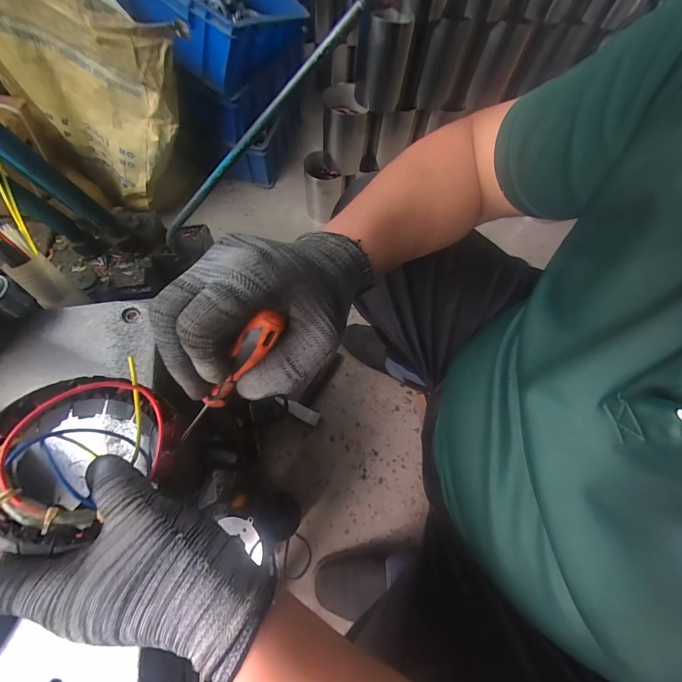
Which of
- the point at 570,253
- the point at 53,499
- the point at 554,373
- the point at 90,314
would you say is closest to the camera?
the point at 554,373

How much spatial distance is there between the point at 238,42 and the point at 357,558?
113.8cm

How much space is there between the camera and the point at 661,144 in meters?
0.181

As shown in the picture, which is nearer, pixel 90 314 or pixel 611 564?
pixel 611 564

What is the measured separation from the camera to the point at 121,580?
170 millimetres

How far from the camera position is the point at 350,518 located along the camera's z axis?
698mm

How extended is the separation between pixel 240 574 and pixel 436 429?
254 millimetres

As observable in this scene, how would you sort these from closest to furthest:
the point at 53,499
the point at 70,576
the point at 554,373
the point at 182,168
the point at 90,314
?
1. the point at 70,576
2. the point at 554,373
3. the point at 53,499
4. the point at 90,314
5. the point at 182,168

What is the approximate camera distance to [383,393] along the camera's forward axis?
81.8cm

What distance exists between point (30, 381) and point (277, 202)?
897mm

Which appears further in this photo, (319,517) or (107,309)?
(319,517)

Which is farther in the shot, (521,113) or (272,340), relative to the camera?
(521,113)

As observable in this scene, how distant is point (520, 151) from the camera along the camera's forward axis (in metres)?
0.277

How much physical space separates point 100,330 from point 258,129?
0.284 metres

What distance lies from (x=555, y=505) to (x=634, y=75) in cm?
28.5

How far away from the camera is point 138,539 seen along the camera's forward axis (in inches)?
7.08

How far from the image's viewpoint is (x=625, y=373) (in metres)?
0.202

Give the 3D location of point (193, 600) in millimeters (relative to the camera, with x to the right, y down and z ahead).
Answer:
(-81, 142, 175)

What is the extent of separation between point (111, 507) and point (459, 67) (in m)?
1.017

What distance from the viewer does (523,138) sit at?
271 mm

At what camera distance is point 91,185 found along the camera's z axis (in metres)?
0.850

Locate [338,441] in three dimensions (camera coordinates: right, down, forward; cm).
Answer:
(-0.6, 23.9, 75.6)

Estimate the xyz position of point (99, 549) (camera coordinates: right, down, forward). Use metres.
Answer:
(-0.136, 0.117, 0.179)
